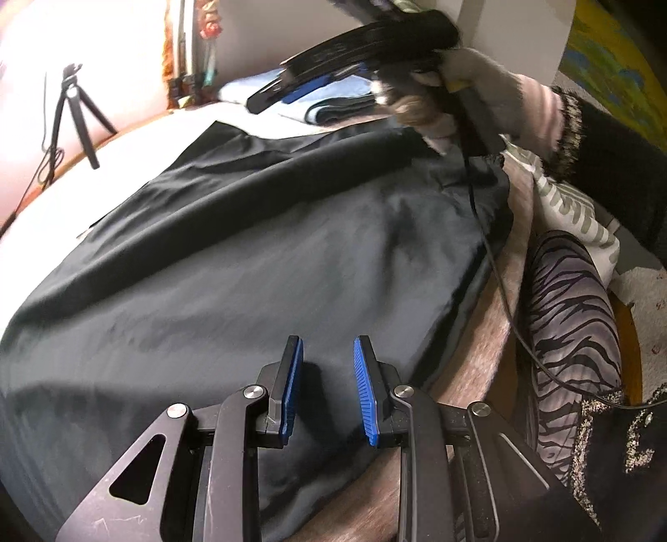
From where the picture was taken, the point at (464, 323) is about 16 cm away.
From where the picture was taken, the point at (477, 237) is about 20 cm away.
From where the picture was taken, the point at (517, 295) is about 19 cm away.
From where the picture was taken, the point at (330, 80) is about 19 cm away.
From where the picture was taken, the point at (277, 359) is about 12 cm away.
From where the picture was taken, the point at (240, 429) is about 6 cm away.
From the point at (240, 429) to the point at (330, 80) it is 27 cm.
